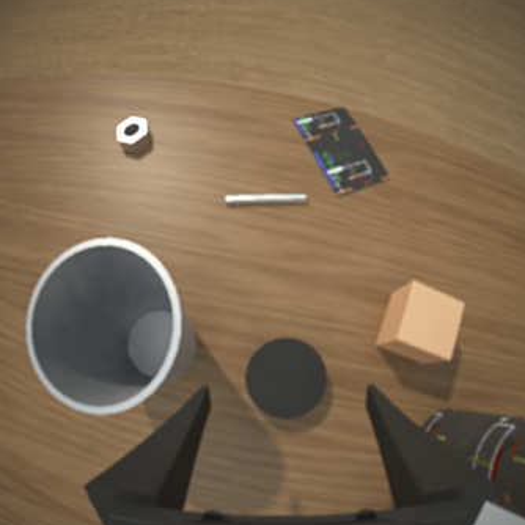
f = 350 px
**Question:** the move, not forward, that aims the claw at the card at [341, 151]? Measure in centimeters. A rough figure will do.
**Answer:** right 5 centimetres, up 12 centimetres

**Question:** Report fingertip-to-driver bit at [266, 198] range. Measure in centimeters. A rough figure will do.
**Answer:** 17 centimetres

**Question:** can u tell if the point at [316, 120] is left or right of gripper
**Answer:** right

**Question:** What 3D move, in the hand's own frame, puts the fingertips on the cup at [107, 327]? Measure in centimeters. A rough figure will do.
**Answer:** left 11 centimetres, up 0 centimetres, forward 6 centimetres

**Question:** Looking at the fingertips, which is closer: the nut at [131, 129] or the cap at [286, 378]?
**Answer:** the cap

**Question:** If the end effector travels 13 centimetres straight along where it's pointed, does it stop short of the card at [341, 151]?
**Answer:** yes

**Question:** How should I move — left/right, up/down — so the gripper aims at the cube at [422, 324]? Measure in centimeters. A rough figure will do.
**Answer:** right 9 centimetres, up 0 centimetres

